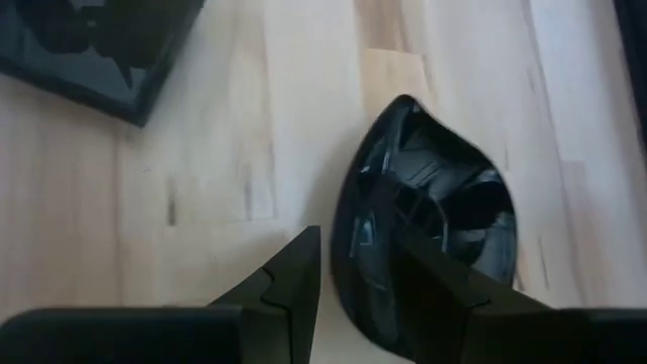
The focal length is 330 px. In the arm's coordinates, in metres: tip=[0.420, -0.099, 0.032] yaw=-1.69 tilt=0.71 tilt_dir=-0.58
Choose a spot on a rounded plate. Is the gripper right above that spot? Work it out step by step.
Rounded plate: pixel (435, 197)
Going straight down, the gripper lands at: (348, 240)
Gap right in the image ≈ 0.039 m
Gap up in the image ≈ 0.019 m
Image right, in the arm's axes = (cos(yaw), sin(yaw)) = (cos(-1.69), sin(-1.69)) = (-0.119, -0.993)
Image up, in the arm's axes = (-sin(yaw), cos(yaw)) = (0.993, -0.119)
Move = gap right * image right + gap up * image up = 0.039 * (-0.119, -0.993) + 0.019 * (0.993, -0.119) = (0.014, -0.041) m
Goal = tip + move = (0.420, -0.099) + (0.014, -0.041) = (0.434, -0.140) m
Length of the move = sqrt(0.014^2 + (-0.041)^2) = 0.043 m
Lined up (within 0.02 m)? 0.043 >= 0.02, so no
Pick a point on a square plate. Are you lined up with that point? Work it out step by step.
Square plate: pixel (91, 51)
Going straight down, the gripper lands at: (348, 240)
Gap right in the image ≈ -0.089 m
Gap up in the image ≈ 0.059 m
Image right, in the arm's axes = (cos(yaw), sin(yaw)) = (cos(-1.69), sin(-1.69)) = (-0.119, -0.993)
Image up, in the arm's axes = (-sin(yaw), cos(yaw)) = (0.993, -0.119)
Move = gap right * image right + gap up * image up = -0.089 * (-0.119, -0.993) + 0.059 * (0.993, -0.119) = (0.069, 0.081) m
Goal = tip + move = (0.420, -0.099) + (0.069, 0.081) = (0.489, -0.018) m
Length of the move = sqrt(0.069^2 + 0.081^2) = 0.106 m
Lined up (within 0.02 m)? 0.106 >= 0.02, so no
